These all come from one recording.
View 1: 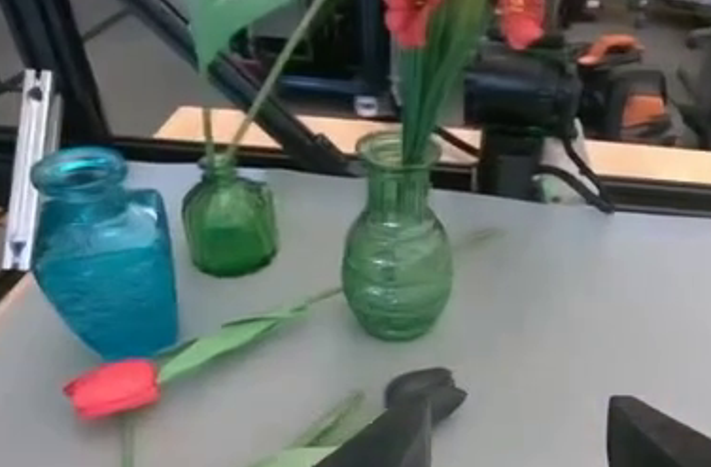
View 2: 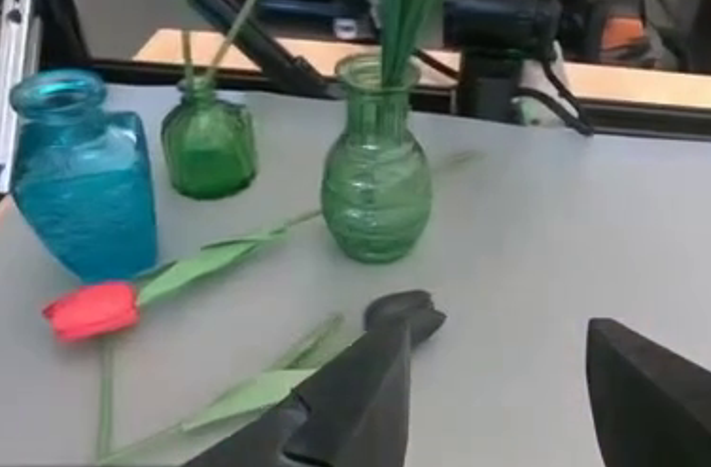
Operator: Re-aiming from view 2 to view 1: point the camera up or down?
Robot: Up.
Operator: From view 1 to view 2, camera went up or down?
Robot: Down.
